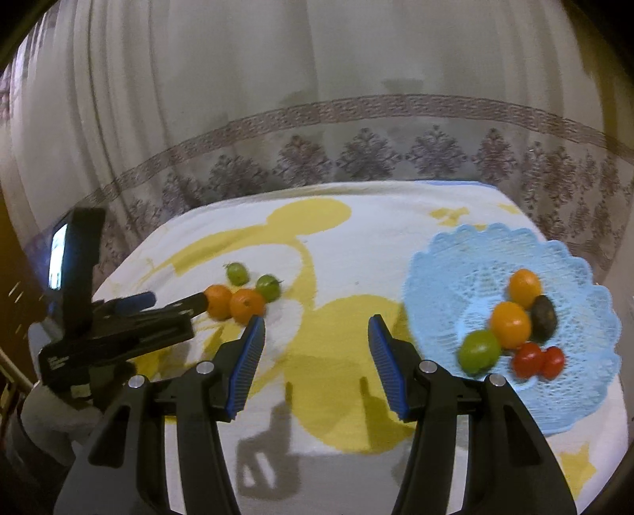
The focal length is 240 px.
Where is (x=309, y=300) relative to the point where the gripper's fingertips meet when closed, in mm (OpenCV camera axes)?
(-7, 8, 136)

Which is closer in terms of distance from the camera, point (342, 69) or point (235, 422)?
point (235, 422)

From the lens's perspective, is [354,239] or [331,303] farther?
[354,239]

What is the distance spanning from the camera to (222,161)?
1.789 ft

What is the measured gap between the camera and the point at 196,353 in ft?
0.745

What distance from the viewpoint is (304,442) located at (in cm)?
14.5

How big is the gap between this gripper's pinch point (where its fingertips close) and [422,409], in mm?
76

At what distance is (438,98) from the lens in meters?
0.375

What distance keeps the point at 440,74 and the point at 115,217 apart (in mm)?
914

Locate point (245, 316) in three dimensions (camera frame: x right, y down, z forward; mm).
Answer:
(-71, 58, 238)

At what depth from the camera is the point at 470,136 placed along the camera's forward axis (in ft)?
1.326

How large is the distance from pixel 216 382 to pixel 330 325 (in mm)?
170

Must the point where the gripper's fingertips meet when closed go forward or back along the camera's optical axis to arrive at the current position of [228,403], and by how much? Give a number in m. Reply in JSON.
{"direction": "back", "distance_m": 0.065}

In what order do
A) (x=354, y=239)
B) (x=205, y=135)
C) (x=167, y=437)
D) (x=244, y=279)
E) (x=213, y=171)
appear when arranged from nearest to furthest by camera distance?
(x=167, y=437) < (x=244, y=279) < (x=354, y=239) < (x=205, y=135) < (x=213, y=171)

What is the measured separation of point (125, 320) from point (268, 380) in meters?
0.130

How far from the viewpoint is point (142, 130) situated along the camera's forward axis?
0.446 meters

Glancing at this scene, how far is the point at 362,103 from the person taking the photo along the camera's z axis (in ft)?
1.367

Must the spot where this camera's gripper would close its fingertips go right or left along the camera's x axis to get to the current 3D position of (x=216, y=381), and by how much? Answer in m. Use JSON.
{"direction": "left", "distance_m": 0.035}

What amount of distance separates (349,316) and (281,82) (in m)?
0.474

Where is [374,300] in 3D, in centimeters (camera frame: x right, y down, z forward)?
(6.2, 4.2, 24.5)

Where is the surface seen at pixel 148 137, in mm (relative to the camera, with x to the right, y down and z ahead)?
(-436, -322, 470)

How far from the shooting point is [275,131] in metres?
0.483

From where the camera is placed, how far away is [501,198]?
34.0cm

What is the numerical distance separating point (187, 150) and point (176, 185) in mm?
126

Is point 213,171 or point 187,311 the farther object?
point 213,171

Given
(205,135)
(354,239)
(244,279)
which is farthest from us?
(205,135)

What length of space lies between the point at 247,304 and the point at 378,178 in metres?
0.427
